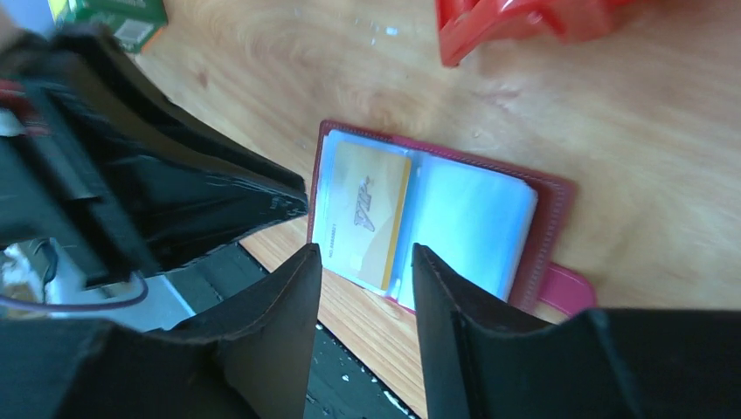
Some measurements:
[request] How far sideways must you move the gripper to be aligned with the card holder at (538,275) in millimetres? Count right as positive.
[reply] 92
[request] Distance, please: fingertips to the cream credit card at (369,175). Answer in millimetres.
[reply] 89
[request] Teleop check — nudging the hand 30 millimeters forward, would it still be short of the card holder at (538,275)?
[reply] nope
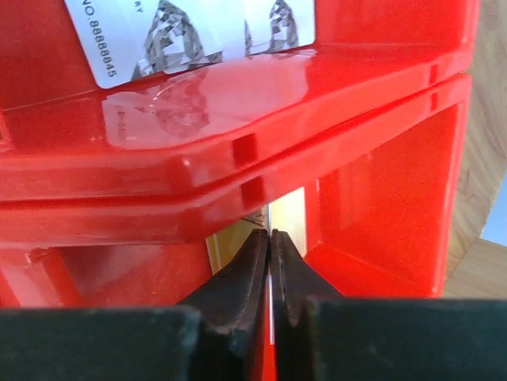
[request] How far sideways must you move the gripper to be aligned with the thin credit card in millimetres? Use signs: + is right.
[reply] -28
[request] Teleop check — nudging the hand 100 millimeters forward, would it still be short of the thin credit card?
[reply] nope
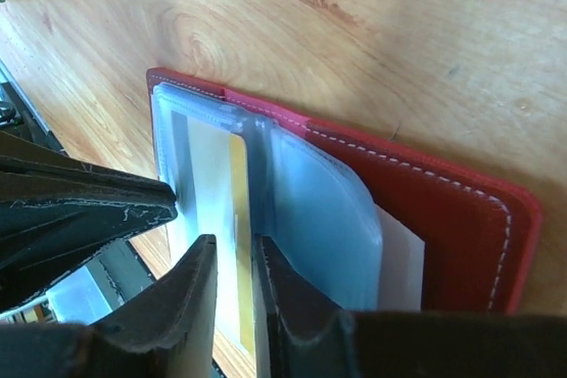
[request] How far sideways must you move the gripper to be aligned with the card holder at (474,215) in millimetres? Count right as positive.
[reply] 55
